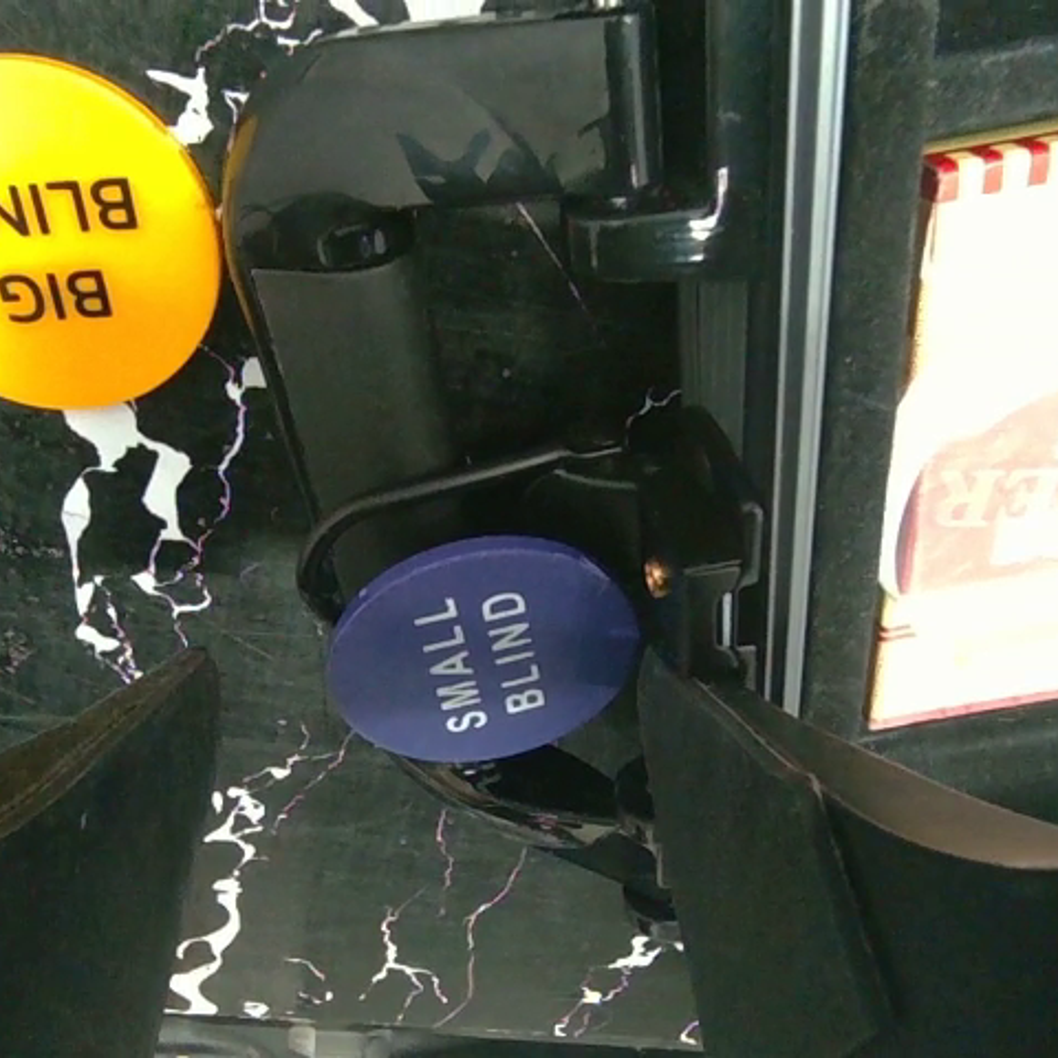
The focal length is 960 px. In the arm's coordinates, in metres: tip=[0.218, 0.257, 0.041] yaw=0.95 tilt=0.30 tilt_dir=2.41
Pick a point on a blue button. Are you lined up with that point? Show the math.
Blue button: at (486, 640)
Where the gripper would land: (394, 651)
Offset right in the picture ≈ 0.014 m
Offset up in the picture ≈ 0.006 m
Picture right, in the arm's axes = (cos(yaw), sin(yaw)) = (cos(0.95), sin(0.95)) = (0.582, 0.813)
Picture up, in the arm's axes = (-sin(yaw), cos(yaw)) = (-0.813, 0.582)
Move = offset right * picture right + offset up * picture up = 0.014 * (0.582, 0.813) + 0.006 * (-0.813, 0.582) = (0.003, 0.015) m
New position = tip + move = (0.218, 0.257) + (0.003, 0.015) = (0.221, 0.272) m
Length of the move = sqrt(0.003^2 + 0.015^2) = 0.015 m
Lined up (within 0.02 m)? 0.015 < 0.02, so yes
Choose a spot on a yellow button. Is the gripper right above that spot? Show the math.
Yellow button: at (31, 197)
Where the gripper would land: (394, 651)
Offset right in the picture ≈ -0.047 m
Offset up in the picture ≈ 0.064 m
Picture right, in the arm's axes = (cos(yaw), sin(yaw)) = (cos(0.95), sin(0.95)) = (0.582, 0.813)
Picture up, in the arm's axes = (-sin(yaw), cos(yaw)) = (-0.813, 0.582)
Move = offset right * picture right + offset up * picture up = -0.047 * (0.582, 0.813) + 0.064 * (-0.813, 0.582) = (-0.079, -0.001) m
New position = tip + move = (0.218, 0.257) + (-0.079, -0.001) = (0.139, 0.256) m
Length of the move = sqrt((-0.079)^2 + (-0.001)^2) = 0.079 m
Lined up (within 0.02 m)? 0.079 >= 0.02, so no
